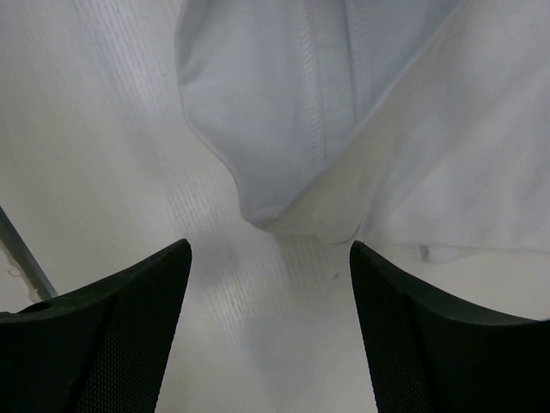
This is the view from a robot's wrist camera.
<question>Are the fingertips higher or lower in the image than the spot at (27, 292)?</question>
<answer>higher</answer>
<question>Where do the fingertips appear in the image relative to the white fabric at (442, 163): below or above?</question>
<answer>below</answer>
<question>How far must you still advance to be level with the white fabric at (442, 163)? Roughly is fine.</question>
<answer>approx. 6 centimeters</answer>
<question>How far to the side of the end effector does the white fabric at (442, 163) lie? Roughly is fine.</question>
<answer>right by 10 centimeters</answer>
